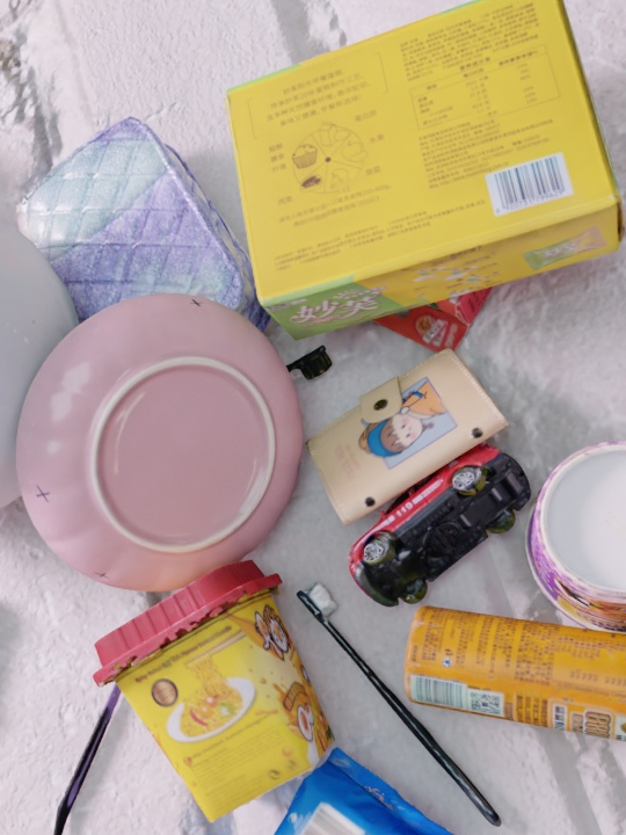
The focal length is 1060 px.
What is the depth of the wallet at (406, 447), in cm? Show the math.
Edge pixels: (322, 484), (480, 383)
True size ≈ 11.8 cm
Size in pixels = √((480 - 322)² + (484 - 383)²) = 188 px
Depth = focal length × true size / size in pixels = 1060 × 11.8 / 188 = 66.5 cm
